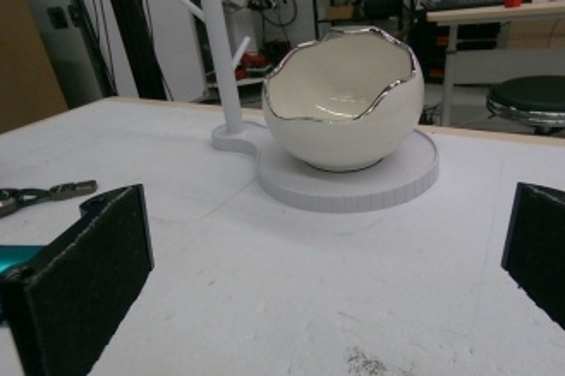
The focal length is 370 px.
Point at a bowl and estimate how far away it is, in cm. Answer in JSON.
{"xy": [344, 84], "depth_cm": 34.8}
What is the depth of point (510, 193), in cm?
28.5
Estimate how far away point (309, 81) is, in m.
0.352
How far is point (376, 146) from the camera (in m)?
0.283
